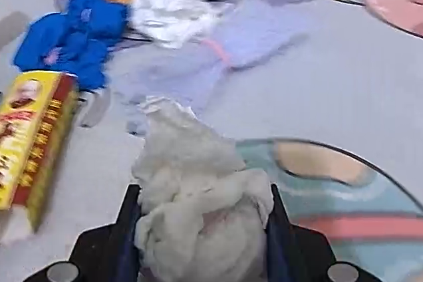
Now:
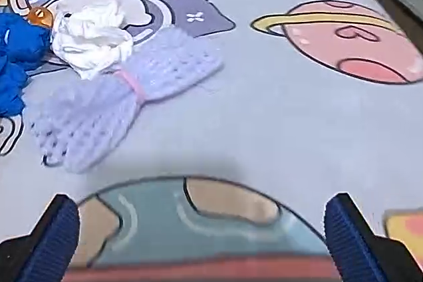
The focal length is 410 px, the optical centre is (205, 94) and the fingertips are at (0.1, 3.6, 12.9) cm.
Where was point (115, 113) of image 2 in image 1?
[201, 80]
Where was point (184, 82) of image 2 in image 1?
[267, 50]
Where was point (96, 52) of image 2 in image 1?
[177, 26]
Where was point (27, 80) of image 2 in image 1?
[108, 55]
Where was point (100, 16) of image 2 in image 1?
out of view
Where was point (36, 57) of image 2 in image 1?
[116, 33]
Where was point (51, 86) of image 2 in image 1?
[133, 59]
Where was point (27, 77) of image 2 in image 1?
[108, 53]
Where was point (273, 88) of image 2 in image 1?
[354, 53]
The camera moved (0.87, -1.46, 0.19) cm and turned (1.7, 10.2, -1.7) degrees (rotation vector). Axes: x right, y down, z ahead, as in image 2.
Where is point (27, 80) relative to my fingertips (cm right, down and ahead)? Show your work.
Match in image 1: (108, 55)
Lens distortion: noticeable, but triangulation still works here
Without the rotation = (108, 55) rotated by (-1.7, -10.2, 1.7) degrees = (28, 61)
Shift in y = 61 - 80 = -19 px
Pixels from centre = 61 - 94 = -33 px
Depth = (focal length · move down - pixels from centre · move ahead) / shift = (410 · (-1.46) - (-33) · 0.19) / (-19) = (-598.6 - (-6.27)) / (-19) = -592.33 / (-19) = 31.2 cm
Right of the camera ≈ -14.5 cm
Down from the camera ≈ -1.2 cm
From the fingertips = (right, down, depth) - fingertips = (-14.5, -1.2, 31.2) - (0.1, 3.6, 12.9) = (-14.6, -4.8, 18.3) cm
Would closing now pinch that exact spot? no
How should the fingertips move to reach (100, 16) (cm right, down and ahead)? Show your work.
Match in image 1: out of view, so can't triangulate
Estimated depth ≈ 35.5 cm
Right of the camera ≈ -9.4 cm
Down from the camera ≈ -7.0 cm
From the fingertips = (right, down, depth) - fingertips = (-9.4, -7.0, 35.5) - (0.1, 3.6, 12.9) = (-9.5, -10.6, 22.6) cm
Would closing now pinch that exact spot? no
